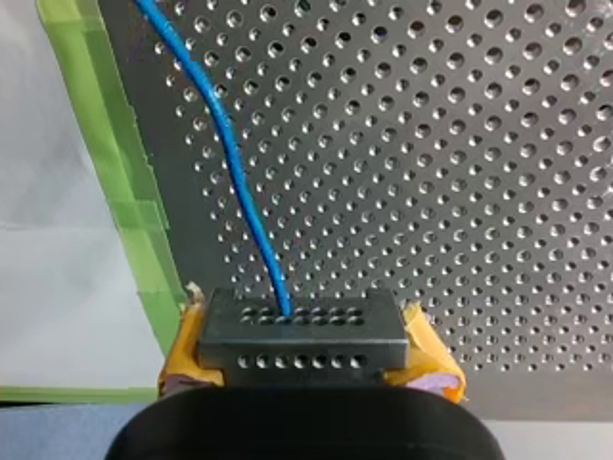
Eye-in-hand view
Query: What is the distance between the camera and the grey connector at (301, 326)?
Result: 11.3 cm.
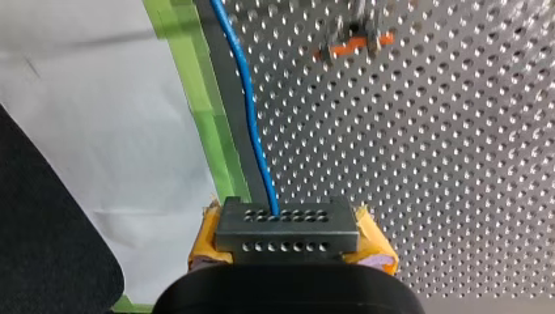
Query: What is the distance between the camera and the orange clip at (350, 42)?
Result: 36.0 cm.
